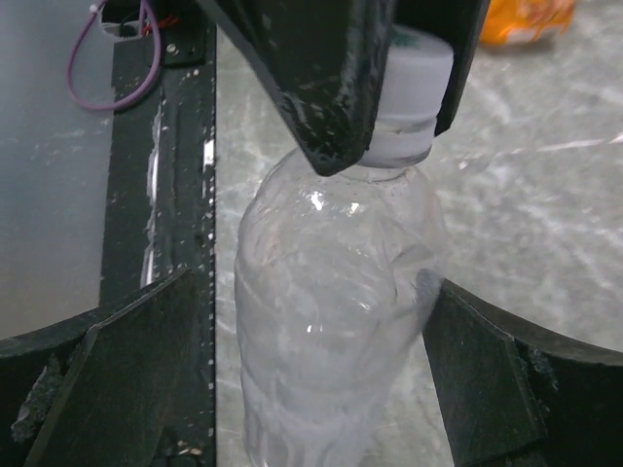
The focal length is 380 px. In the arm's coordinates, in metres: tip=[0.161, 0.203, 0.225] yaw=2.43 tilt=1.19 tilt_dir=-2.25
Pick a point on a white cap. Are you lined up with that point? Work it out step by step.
White cap: pixel (419, 68)
Where the gripper would land if lowered vertically: (334, 322)
Error right in the image ≈ 0.031 m
Error up in the image ≈ 0.023 m
Image right, in the arm's axes = (cos(yaw), sin(yaw)) = (cos(2.43), sin(2.43)) = (-0.757, 0.653)
Image up, in the arm's axes = (-sin(yaw), cos(yaw)) = (-0.653, -0.757)
Move = error right × image right + error up × image up = 0.031 × (-0.757, 0.653) + 0.023 × (-0.653, -0.757) = (-0.038, 0.003) m
Goal = tip + move = (0.161, 0.203) + (-0.038, 0.003) = (0.123, 0.206) m
Length of the move = √((-0.038)² + 0.003²) = 0.038 m
Lined up (within 0.02 m)? 0.038 ≥ 0.02, so no
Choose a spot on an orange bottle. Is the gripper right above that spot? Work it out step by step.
Orange bottle: pixel (513, 21)
Where the gripper would land if lowered vertically: (334, 322)
Error right in the image ≈ 0.186 m
Error up in the image ≈ 0.293 m
Image right, in the arm's axes = (cos(yaw), sin(yaw)) = (cos(2.43), sin(2.43)) = (-0.757, 0.653)
Image up, in the arm's axes = (-sin(yaw), cos(yaw)) = (-0.653, -0.757)
Move = error right × image right + error up × image up = 0.186 × (-0.757, 0.653) + 0.293 × (-0.653, -0.757) = (-0.332, -0.100) m
Goal = tip + move = (0.161, 0.203) + (-0.332, -0.100) = (-0.171, 0.103) m
Length of the move = √((-0.332)² + (-0.100)²) = 0.347 m
Lined up (within 0.02 m)? 0.347 ≥ 0.02, so no
